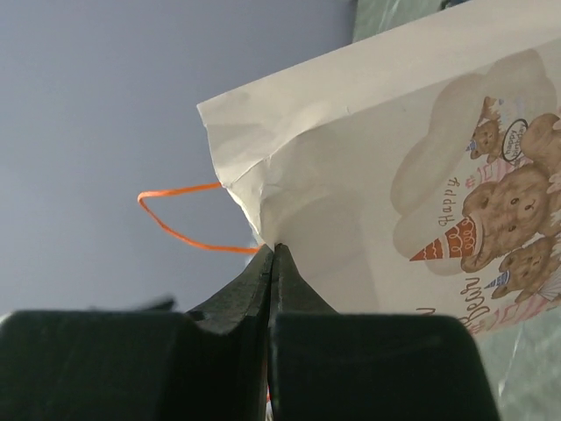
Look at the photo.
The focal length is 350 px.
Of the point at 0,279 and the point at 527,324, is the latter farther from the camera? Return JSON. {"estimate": false}
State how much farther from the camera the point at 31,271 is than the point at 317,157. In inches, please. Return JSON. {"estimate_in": 21.5}
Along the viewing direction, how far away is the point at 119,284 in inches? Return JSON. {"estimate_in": 30.0}
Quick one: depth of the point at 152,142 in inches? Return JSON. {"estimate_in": 27.8}
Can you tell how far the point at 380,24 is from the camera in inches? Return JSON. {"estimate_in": 26.7}
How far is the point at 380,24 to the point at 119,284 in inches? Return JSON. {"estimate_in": 30.6}
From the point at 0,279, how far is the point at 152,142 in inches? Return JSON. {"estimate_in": 15.7}
